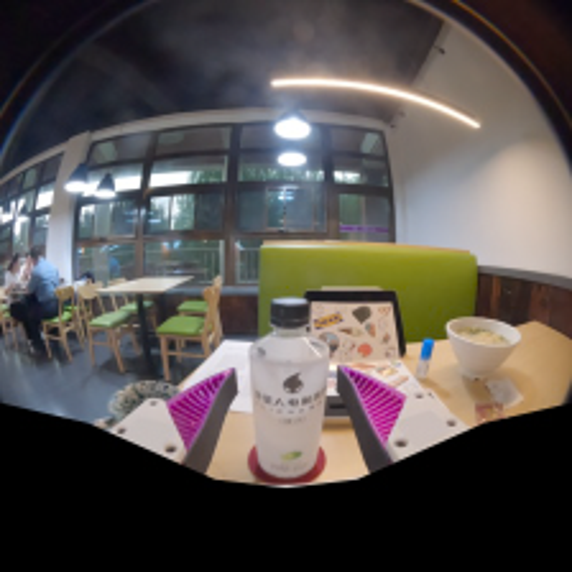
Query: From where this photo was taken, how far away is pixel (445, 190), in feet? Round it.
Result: About 5 feet
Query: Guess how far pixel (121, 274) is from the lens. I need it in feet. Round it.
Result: About 9 feet
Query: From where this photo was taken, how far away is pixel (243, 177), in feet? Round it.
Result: About 9 feet
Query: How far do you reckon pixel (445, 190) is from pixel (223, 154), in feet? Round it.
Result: About 9 feet
